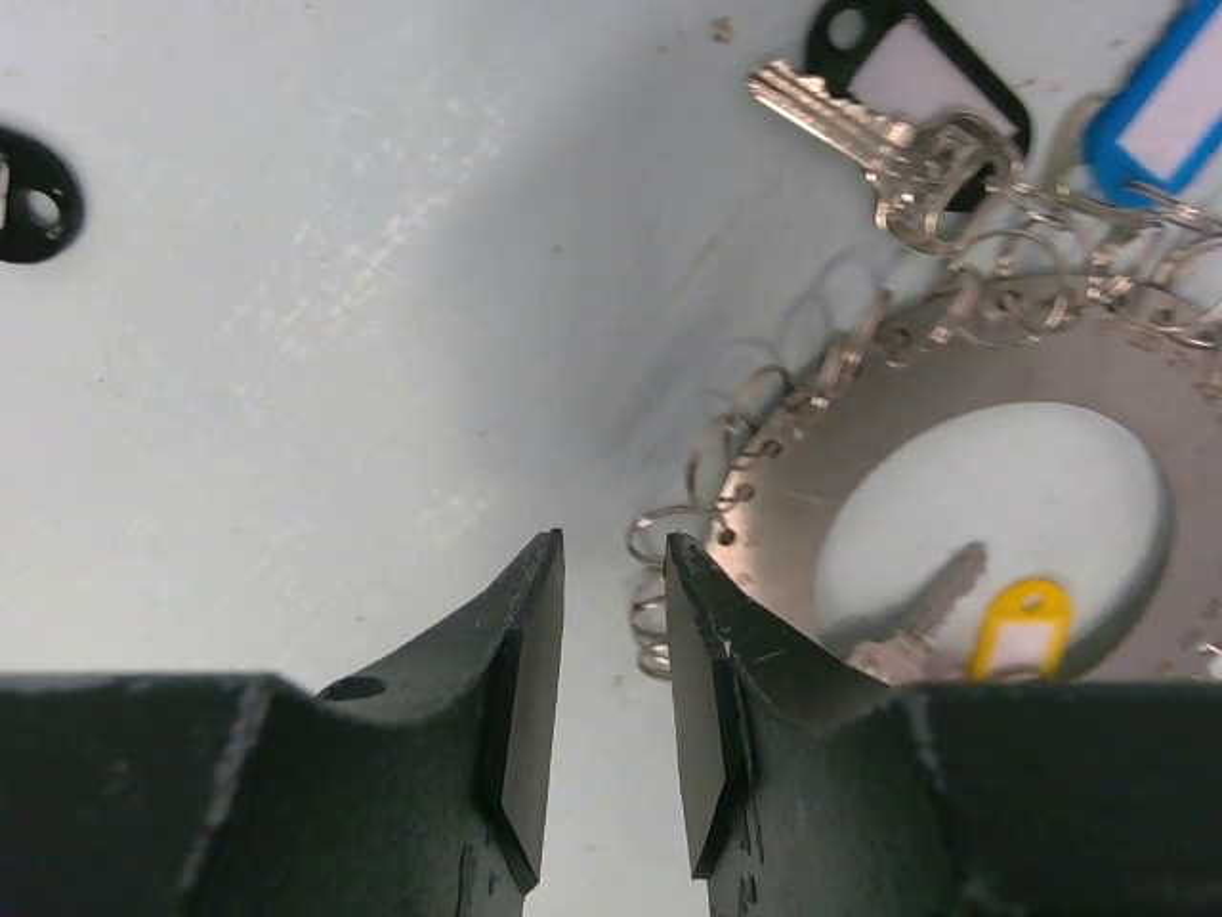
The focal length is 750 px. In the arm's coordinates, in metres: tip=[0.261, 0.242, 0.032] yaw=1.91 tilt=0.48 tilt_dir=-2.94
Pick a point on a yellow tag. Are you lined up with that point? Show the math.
Yellow tag: pixel (1024, 635)
Going straight down, the gripper lands at: (608, 505)
Offset right in the image ≈ 0.107 m
Offset up in the image ≈ -0.042 m
Image right, in the arm's axes = (cos(yaw), sin(yaw)) = (cos(1.91), sin(1.91)) = (-0.333, 0.943)
Image up, in the arm's axes = (-sin(yaw), cos(yaw)) = (-0.943, -0.333)
Move = offset right · image right + offset up · image up = 0.107 · (-0.333, 0.943) + (-0.042) · (-0.943, -0.333) = (0.004, 0.115) m
Goal = tip + move = (0.261, 0.242) + (0.004, 0.115) = (0.265, 0.357) m
Length of the move = √(0.004² + 0.115²) = 0.115 m
Lined up (within 0.02 m)? 0.115 ≥ 0.02, so no
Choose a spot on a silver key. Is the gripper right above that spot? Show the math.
Silver key: pixel (919, 167)
Going straight down, the gripper lands at: (608, 505)
Offset right in the image ≈ 0.059 m
Offset up in the image ≈ 0.070 m
Image right, in the arm's axes = (cos(yaw), sin(yaw)) = (cos(1.91), sin(1.91)) = (-0.333, 0.943)
Image up, in the arm's axes = (-sin(yaw), cos(yaw)) = (-0.943, -0.333)
Move = offset right · image right + offset up · image up = 0.059 · (-0.333, 0.943) + 0.070 · (-0.943, -0.333) = (-0.086, 0.032) m
Goal = tip + move = (0.261, 0.242) + (-0.086, 0.032) = (0.175, 0.274) m
Length of the move = √((-0.086)² + 0.032²) = 0.092 m
Lined up (within 0.02 m)? 0.092 ≥ 0.02, so no
